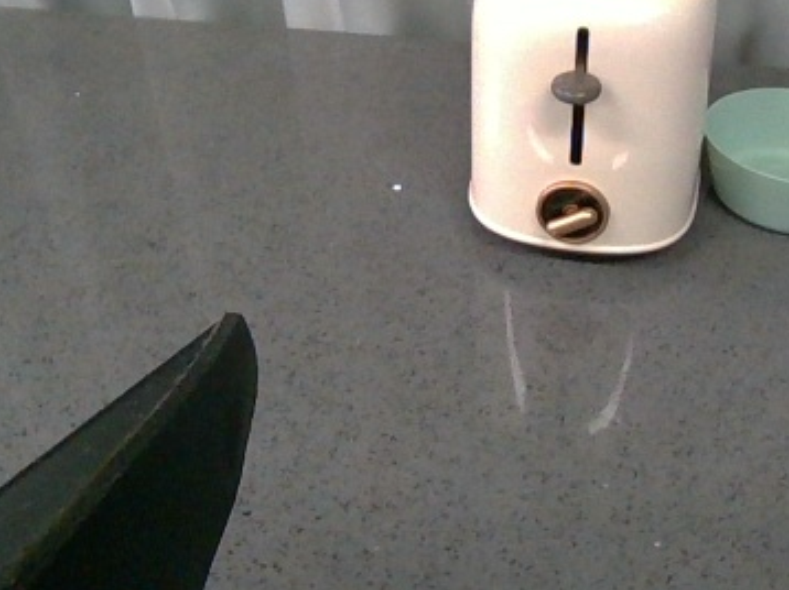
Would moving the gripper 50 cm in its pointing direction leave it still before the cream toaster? No
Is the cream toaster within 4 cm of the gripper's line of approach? No
